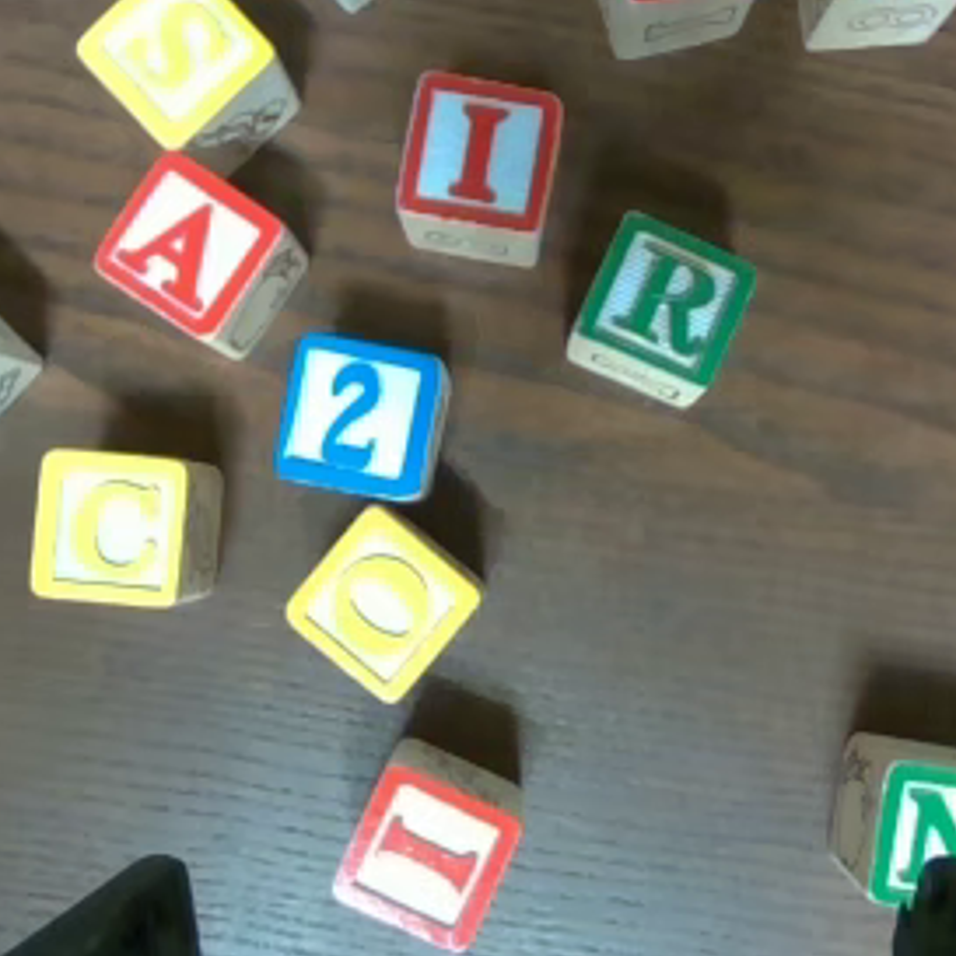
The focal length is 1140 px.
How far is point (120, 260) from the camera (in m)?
0.229
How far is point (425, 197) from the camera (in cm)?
23.0
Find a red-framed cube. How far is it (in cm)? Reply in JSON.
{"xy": [201, 257], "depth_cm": 22.8}
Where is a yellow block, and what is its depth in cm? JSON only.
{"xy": [176, 50], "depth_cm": 22.9}
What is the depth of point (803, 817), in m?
0.261
